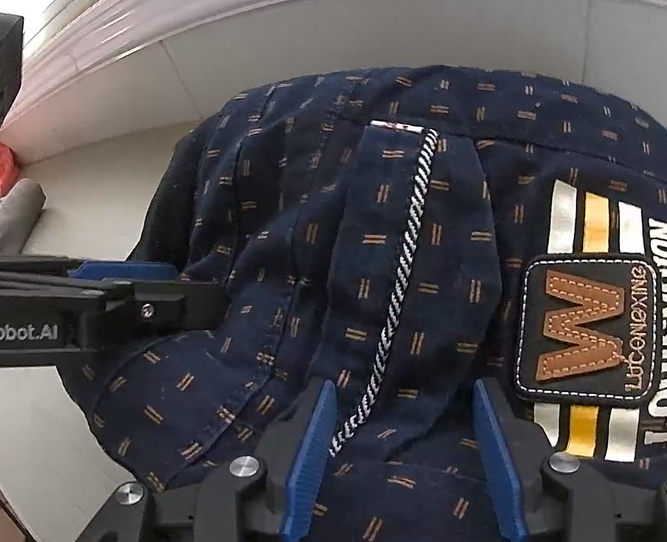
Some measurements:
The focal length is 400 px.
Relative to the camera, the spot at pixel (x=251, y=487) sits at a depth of 7 centimetres.
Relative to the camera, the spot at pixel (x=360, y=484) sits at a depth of 10 centimetres.
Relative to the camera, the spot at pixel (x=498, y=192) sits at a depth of 13 centimetres.
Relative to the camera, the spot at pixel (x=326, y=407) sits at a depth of 10 centimetres.
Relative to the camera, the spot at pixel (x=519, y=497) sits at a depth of 6 centimetres.
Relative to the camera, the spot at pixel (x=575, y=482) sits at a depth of 6 centimetres.
